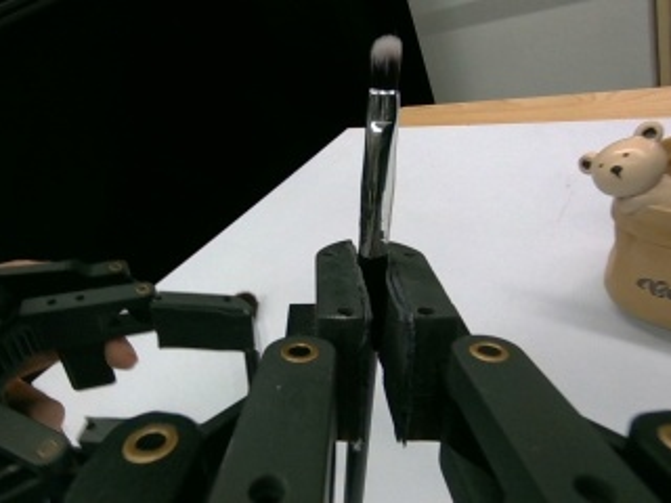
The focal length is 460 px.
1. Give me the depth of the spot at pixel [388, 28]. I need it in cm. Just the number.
145.7
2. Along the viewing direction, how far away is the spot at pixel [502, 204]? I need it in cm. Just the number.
37.2
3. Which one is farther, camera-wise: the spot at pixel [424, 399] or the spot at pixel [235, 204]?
spot at pixel [235, 204]
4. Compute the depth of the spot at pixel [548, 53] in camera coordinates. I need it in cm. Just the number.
140.5
